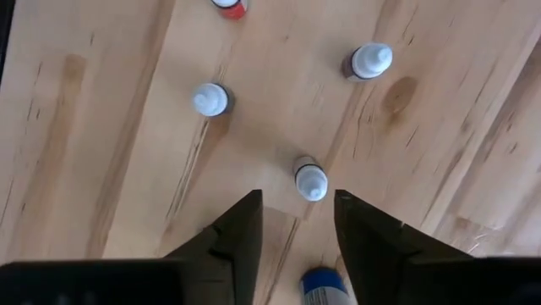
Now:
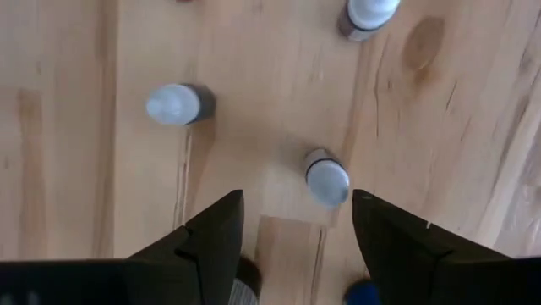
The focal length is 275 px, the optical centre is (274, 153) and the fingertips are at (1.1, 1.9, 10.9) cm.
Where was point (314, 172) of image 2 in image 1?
[303, 173]
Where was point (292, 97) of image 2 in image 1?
[295, 112]
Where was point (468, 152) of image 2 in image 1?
[416, 181]
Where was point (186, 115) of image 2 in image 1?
[217, 110]
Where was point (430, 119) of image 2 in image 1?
[394, 150]
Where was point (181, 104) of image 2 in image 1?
[217, 102]
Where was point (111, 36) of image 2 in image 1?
[161, 30]
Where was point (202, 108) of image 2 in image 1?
[227, 106]
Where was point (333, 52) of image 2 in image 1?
[334, 86]
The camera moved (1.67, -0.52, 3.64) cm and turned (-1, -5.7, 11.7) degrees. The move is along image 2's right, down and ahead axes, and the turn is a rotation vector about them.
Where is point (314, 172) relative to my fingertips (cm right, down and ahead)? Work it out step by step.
Same point in image 1: (303, 173)
Lens distortion: small
Corrected for the turn = (303, 173) rotated by (1, 5.7, -11.7) degrees = (334, 159)
Parallax in x = 334 - 314 = 20 px
Pixels from centre = 334 - 274 = 60 px
Depth = (focal length * move right - pixels from centre * move ahead) / parallax = (275 * 1.67 - 60 * 3.64) / 20 = (459.25 - 218.4) / 20 = 240.85 / 20 = 12.0 cm
Right of the camera = (x - centre x) * depth / focal length = (314 - 274) * 12.0 / 275 = 1.7 cm
Down from the camera = (y - centre y) * depth / focal length = (172 - 153) * 12.0 / 275 = 0.8 cm
From the fingertips = (right, down, depth) - fingertips = (1.7, 0.8, 12.0) - (1.1, 1.9, 10.9) = (0.6, -1.1, 1.1) cm
Between the fingers? maybe
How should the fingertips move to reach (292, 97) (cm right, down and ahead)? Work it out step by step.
Same point in image 1: (295, 112)
Lens distortion: small
Corrected for the turn = (295, 112) rotated by (1, 5.7, -11.7) degrees = (313, 100)
Parallax in x = 313 - 292 = 21 px
Pixels from centre = 313 - 274 = 39 px
Depth = (focal length * move right - pixels from centre * move ahead) / parallax = (275 * 1.67 - 39 * 3.64) / 21 = (459.25 - 141.96) / 21 = 317.29 / 21 = 15.1 cm
Right of the camera = (x - centre x) * depth / focal length = (292 - 274) * 15.1 / 275 = 1.0 cm
Down from the camera = (y - centre y) * depth / focal length = (97 - 153) * 15.1 / 275 = -3.1 cm
From the fingertips = (right, down, depth) - fingertips = (1.0, -3.1, 15.1) - (1.1, 1.9, 10.9) = (-0.1, -5.0, 4.2) cm
Between the fingers? no
